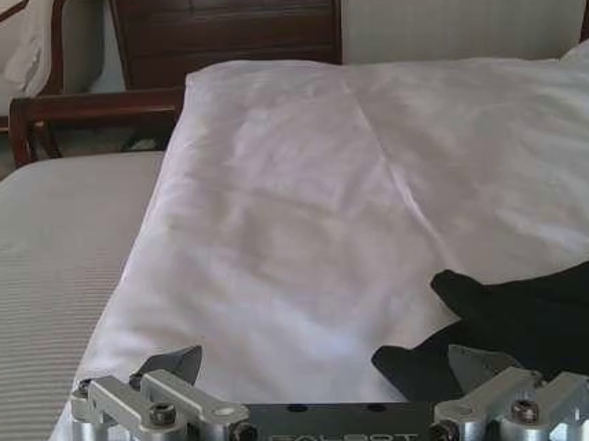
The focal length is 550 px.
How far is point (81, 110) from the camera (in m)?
1.416
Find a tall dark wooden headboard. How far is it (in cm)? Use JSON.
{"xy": [186, 18], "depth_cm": 271.4}
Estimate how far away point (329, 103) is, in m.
1.003
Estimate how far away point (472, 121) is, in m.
0.881
